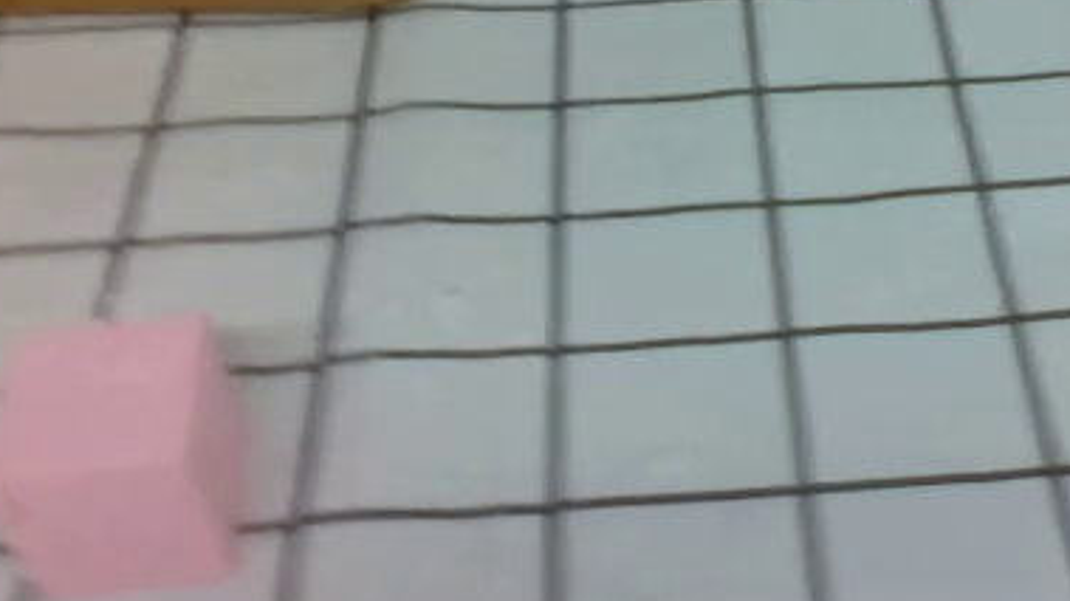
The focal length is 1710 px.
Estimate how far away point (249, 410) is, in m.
0.35
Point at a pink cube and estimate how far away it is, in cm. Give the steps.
Position in the image: (114, 450)
Opposite edges: (96, 322), (126, 592)
Apparent span = √((126 - 96)² + (592 - 322)²) = 272 px
Physical span ≈ 5.1 cm
Depth = focal length · physical span / apparent span = 1710 · 5.1 / 272 = 32.1 cm
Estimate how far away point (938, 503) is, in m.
0.34
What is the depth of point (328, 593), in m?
0.33
